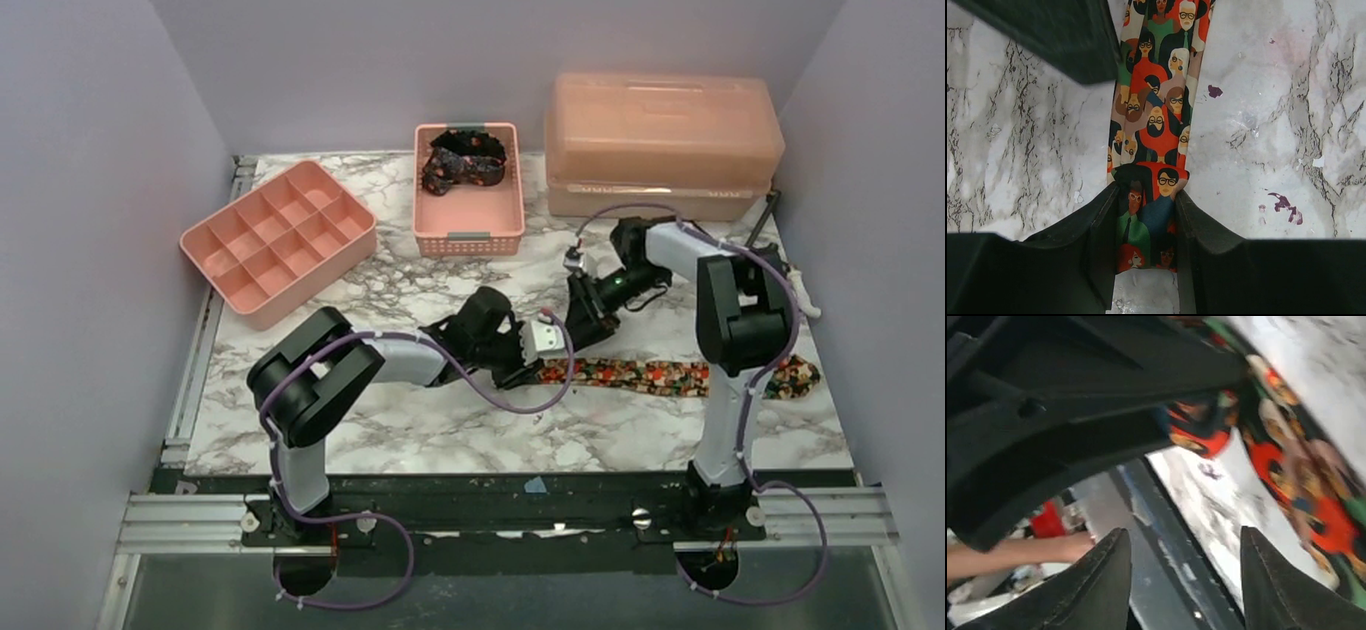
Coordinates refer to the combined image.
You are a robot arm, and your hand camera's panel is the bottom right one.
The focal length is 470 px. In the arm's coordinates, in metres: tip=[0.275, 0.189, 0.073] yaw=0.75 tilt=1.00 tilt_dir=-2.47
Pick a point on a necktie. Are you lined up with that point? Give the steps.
Necktie: pixel (1321, 497)
Spot straight below the gripper: (1313, 470)
Gap right in the picture ≈ 0.007 m
Gap up in the picture ≈ -0.007 m
Picture right, in the arm's axes = (cos(yaw), sin(yaw)) = (cos(0.75), sin(0.75)) = (0.732, 0.682)
Picture up, in the arm's axes = (-sin(yaw), cos(yaw)) = (-0.682, 0.732)
Move = gap right × picture right + gap up × picture up = 0.007 × (0.732, 0.682) + (-0.007) × (-0.682, 0.732) = (0.010, 0.000) m
New position = tip + move = (0.275, 0.189) + (0.010, 0.000) = (0.285, 0.189) m
Length of the move = √(0.010² + 0.000²) = 0.010 m
Lined up (within 0.02 m)? 0.010 < 0.02, so yes
